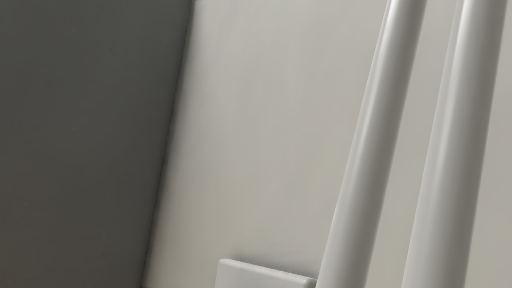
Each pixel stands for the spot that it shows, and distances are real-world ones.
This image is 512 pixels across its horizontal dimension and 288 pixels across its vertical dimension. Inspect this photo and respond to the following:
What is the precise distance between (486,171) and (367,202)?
0.244 feet

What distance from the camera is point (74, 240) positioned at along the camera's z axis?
1.177ft

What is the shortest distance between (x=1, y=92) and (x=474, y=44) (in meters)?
0.363

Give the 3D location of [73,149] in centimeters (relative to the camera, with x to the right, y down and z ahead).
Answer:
(-15.2, 0.5, 36.7)

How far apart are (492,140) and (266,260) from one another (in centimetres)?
12.7

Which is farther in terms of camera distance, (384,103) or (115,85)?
(115,85)

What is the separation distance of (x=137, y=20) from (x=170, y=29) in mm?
32

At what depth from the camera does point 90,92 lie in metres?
0.379

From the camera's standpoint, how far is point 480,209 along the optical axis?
130mm

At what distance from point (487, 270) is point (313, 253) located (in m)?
0.079

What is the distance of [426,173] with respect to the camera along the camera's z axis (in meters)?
0.065

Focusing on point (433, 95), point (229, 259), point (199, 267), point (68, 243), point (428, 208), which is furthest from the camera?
point (68, 243)

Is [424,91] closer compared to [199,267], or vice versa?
[424,91]

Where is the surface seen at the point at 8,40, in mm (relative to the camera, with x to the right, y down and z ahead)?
(-197, -83, 352)

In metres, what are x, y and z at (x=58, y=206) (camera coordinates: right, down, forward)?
(-0.159, 0.050, 0.356)

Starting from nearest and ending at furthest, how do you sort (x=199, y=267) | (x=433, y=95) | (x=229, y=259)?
1. (x=433, y=95)
2. (x=229, y=259)
3. (x=199, y=267)

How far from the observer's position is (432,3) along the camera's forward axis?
164 mm

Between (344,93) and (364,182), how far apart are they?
0.415 feet

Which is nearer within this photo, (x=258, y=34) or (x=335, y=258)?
(x=335, y=258)

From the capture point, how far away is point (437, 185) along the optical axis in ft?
0.202

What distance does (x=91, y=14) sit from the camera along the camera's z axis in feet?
1.271

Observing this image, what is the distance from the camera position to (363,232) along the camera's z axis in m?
0.074

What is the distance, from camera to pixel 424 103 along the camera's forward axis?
0.157 m
